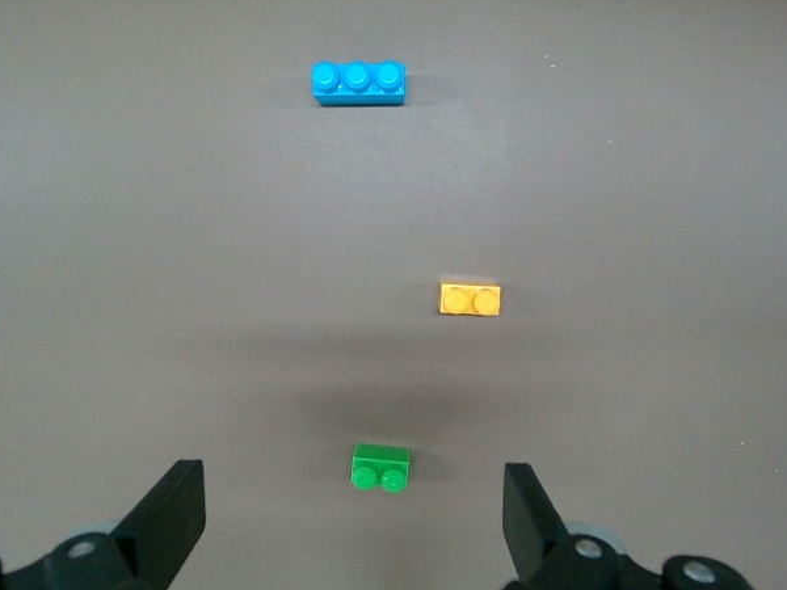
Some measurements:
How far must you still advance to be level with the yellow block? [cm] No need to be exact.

37 cm

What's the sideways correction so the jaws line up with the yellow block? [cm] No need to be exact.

10 cm right

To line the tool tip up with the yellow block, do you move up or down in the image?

Up

